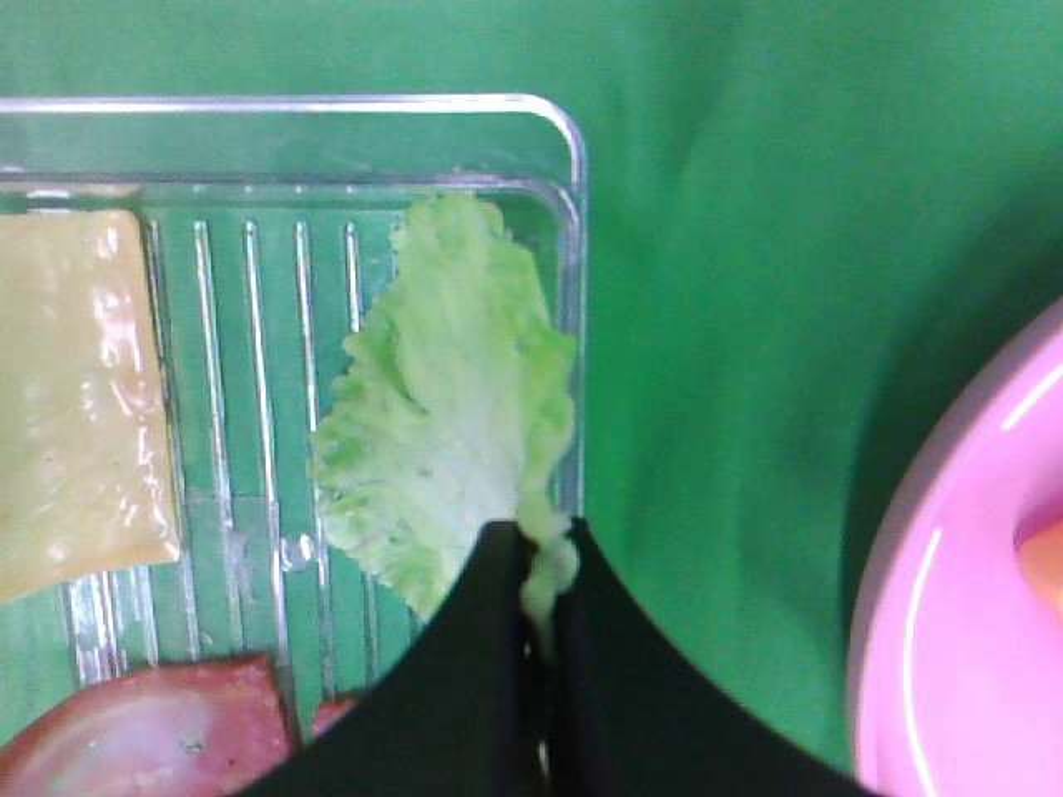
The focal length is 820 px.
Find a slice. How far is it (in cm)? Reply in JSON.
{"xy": [87, 493], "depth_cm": 18.4}
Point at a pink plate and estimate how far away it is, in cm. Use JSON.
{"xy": [957, 648], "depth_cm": 18.1}
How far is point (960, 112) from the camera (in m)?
0.163
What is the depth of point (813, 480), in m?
0.182
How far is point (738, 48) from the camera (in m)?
0.163
